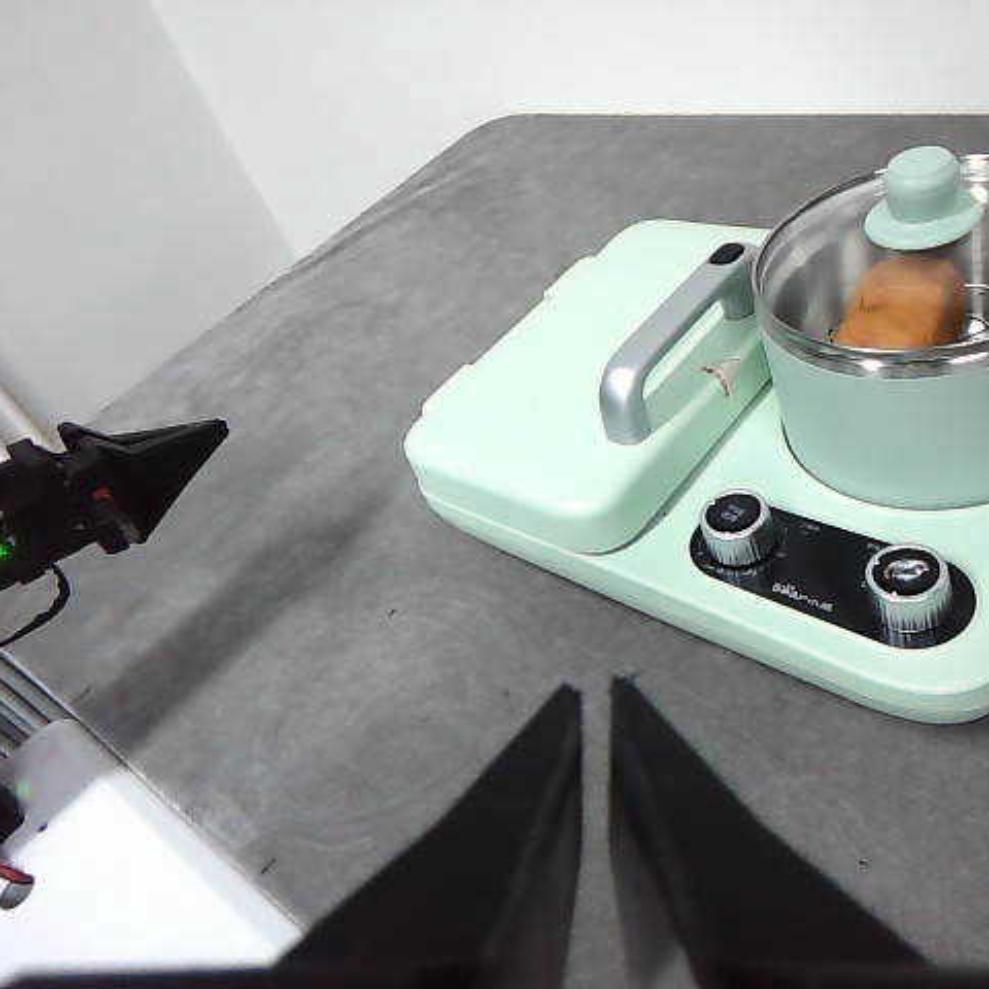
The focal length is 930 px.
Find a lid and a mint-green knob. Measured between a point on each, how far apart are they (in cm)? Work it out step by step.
Lid: pixel (942, 262), depth ≈ 41.4 cm
Mint-green knob: pixel (926, 211), depth ≈ 39.1 cm
Gap across the image ≈ 2.2 cm
Depth gap = 41.4 - 39.1 = 2.3 cm
Straight-line distance = √(gap across the image² + depth gap²) = √(2.2² + 2.3²) = 3.2 cm
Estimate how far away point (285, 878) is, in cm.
45.8
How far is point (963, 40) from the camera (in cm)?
75.6
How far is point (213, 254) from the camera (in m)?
1.586
